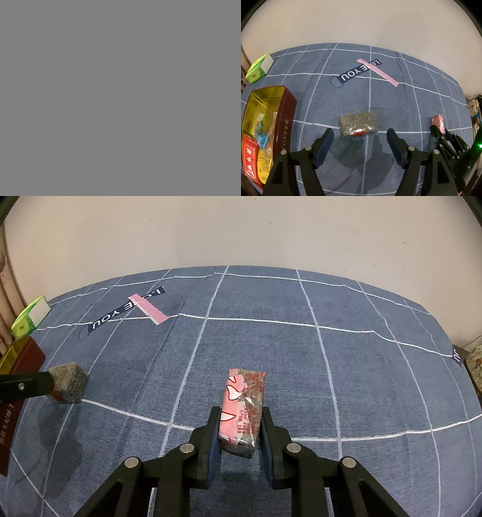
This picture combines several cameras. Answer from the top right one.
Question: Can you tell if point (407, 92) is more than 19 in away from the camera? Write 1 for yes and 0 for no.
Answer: 0

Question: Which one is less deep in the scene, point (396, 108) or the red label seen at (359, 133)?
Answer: the red label seen at (359, 133)

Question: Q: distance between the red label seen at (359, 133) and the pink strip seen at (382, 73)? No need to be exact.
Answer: 0.17 m

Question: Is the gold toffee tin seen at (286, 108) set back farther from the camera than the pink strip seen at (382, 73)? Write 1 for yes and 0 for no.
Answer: 0

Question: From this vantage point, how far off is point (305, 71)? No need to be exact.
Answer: 0.22 m

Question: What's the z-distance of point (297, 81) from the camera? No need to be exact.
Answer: 0.20 m

